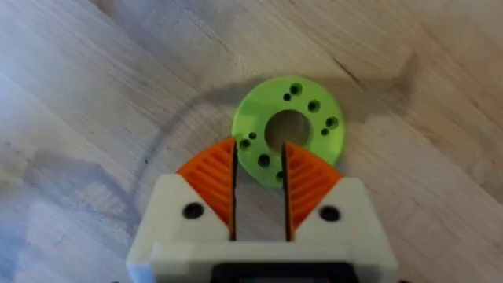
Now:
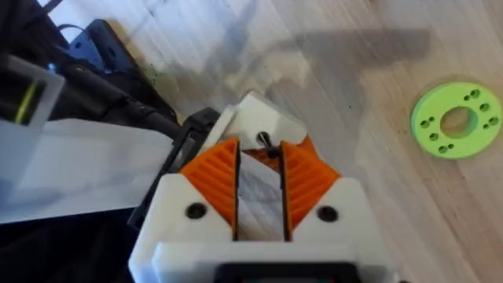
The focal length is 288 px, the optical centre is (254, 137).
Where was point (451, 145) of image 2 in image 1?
hidden
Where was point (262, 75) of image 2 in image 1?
[8, 156]
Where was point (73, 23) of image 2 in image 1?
out of view
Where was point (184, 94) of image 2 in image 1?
out of view
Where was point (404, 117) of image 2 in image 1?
hidden
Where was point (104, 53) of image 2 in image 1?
out of view
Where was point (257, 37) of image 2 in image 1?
out of view
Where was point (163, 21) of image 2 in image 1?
out of view
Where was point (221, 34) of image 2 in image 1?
out of view
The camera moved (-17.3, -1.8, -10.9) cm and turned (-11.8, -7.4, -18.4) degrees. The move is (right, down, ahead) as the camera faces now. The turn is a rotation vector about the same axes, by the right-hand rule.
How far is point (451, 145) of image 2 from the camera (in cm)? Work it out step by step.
In image 1: hidden, so can't triangulate
Estimated depth ≈ 33.5 cm
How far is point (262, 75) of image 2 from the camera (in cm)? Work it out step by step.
In image 1: (8, 156)
Lens distortion: small
With the camera's turn undone = (8, 156) rotated by (11.8, 7.4, 18.4) degrees = (74, 30)
Parallax in x = 74 - 262 = -188 px
Pixels from centre = 74 - 254 = -180 px
Depth = (focal length · move right - pixels from centre · move ahead) / parallax = (288 · (-17.3) - (-180) · (-10.9)) / (-188) = (-4982.4 - 1962) / (-188) = -6944.4 / (-188) = 36.9 cm
